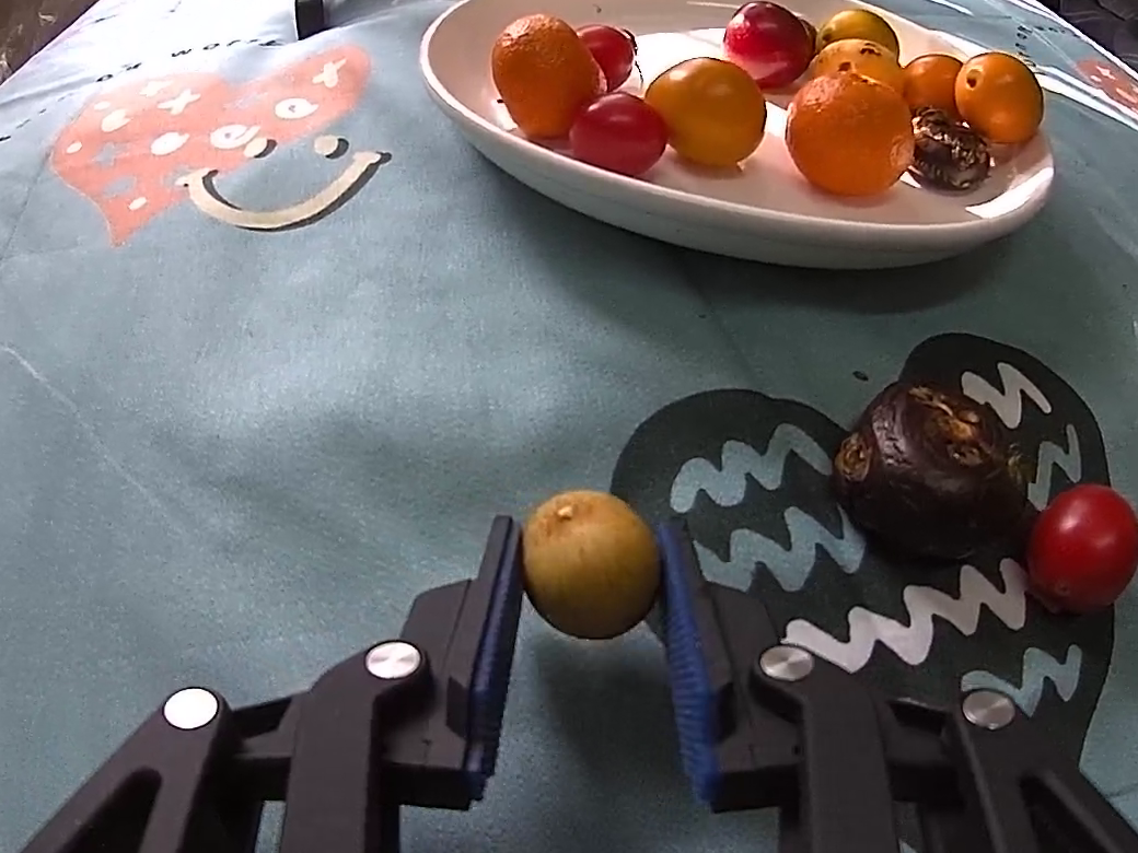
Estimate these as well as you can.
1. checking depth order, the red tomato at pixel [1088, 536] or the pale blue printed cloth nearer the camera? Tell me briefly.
Should be the red tomato.
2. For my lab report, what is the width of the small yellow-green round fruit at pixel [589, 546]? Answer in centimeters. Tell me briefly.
Best guess: 2.3 centimetres.
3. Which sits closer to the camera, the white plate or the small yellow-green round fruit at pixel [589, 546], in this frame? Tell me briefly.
The small yellow-green round fruit is nearer.
